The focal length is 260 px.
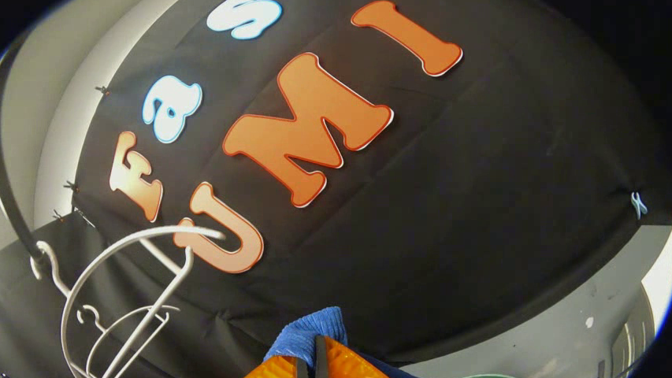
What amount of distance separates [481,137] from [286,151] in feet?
1.725

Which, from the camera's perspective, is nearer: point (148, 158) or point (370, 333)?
point (148, 158)

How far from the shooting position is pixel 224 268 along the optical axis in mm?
724

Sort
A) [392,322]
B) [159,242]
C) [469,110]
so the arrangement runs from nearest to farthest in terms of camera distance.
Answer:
1. [469,110]
2. [159,242]
3. [392,322]

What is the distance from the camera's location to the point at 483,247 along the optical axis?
70.3cm

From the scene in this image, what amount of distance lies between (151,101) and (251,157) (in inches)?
17.34

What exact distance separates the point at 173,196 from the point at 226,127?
30.2 cm

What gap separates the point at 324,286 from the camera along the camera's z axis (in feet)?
2.487

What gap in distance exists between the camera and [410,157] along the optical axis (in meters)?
0.634

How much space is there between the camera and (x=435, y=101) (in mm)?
587

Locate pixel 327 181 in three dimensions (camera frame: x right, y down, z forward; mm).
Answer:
(-22, -22, 653)

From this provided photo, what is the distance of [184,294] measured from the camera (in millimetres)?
741

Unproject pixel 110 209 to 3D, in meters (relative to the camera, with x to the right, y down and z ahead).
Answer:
(-0.839, 0.042, 0.670)

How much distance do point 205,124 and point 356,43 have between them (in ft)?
1.562

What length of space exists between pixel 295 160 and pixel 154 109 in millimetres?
516

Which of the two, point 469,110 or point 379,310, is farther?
point 379,310

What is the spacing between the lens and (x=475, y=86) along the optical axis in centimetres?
55.5

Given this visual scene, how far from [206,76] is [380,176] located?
584 millimetres

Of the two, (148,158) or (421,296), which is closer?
(148,158)

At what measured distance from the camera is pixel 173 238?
27.35 inches

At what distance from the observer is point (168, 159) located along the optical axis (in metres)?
0.652

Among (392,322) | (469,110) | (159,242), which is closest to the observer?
(469,110)

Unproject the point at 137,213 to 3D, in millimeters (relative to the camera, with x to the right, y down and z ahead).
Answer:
(-689, 63, 683)
